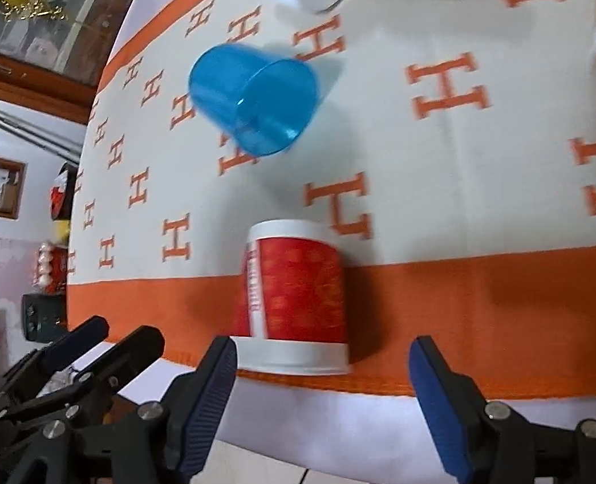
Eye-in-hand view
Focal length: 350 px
which of the point at 211,231 and the point at 458,411 does the camera see from farther away
The point at 211,231.
What depth would a depth sensor at the camera report for the point at 534,105? (in metres)
0.149 meters.
I need the actual distance from the point at 211,231 to the point at 373,48, not the on-screen one. (in metres)
0.190 meters.
Looking at this photo, what's the depth of the point at 51,143? (in metres)
1.193 meters.
